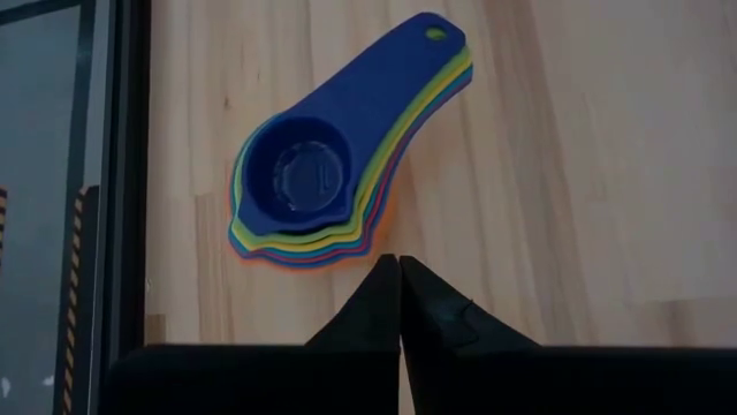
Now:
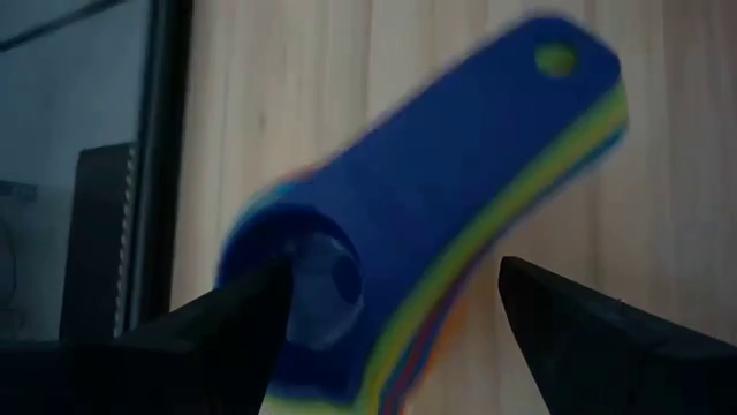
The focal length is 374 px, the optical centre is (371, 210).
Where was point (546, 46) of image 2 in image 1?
[429, 28]
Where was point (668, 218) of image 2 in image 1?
[504, 134]
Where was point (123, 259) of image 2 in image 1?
[98, 225]
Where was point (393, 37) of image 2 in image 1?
[328, 38]
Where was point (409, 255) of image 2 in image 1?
[371, 132]
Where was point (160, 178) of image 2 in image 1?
[131, 153]
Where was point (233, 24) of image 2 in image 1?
[191, 30]
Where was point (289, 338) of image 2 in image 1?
[294, 207]
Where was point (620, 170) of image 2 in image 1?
[476, 110]
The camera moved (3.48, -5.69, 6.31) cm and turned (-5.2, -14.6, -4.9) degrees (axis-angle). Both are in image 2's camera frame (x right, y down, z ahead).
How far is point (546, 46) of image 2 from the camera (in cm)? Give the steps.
Same point in image 1: (429, 28)
Lens distortion: small
Corrected for the turn = (429, 28) rotated by (5.2, 14.6, 4.9) degrees = (559, -23)
Parallax in y = -23 − 46 = -69 px
Pixels from centre = -23 − 210 = -233 px
Depth = (focal length × move down − pixels from centre × move ahead) / parallax = (374 × (-5.69) − (-233) × 6.31) / (-69) = (-2128.06 − (-1470.23)) / (-69) = -657.83 / (-69) = 9.5 cm
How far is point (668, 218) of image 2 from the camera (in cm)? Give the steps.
Same point in image 1: (504, 134)
Lens distortion: small
Corrected for the turn = (504, 134) rotated by (5.2, 14.6, 4.9) degrees = (639, 102)
Parallax in y = 102 − 218 = -116 px
Pixels from centre = 102 − 210 = -108 px
Depth = (focal length × move down − pixels from centre × move ahead) / parallax = (374 × (-5.69) − (-108) × 6.31) / (-116) = (-2128.06 − (-681.48)) / (-116) = -1446.58 / (-116) = 12.5 cm
